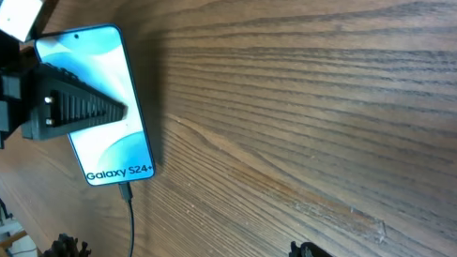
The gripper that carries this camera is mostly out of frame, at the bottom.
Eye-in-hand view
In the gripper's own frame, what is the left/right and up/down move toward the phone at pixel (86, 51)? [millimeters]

left: 94; up: 36

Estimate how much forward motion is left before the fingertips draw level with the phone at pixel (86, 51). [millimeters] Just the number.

197

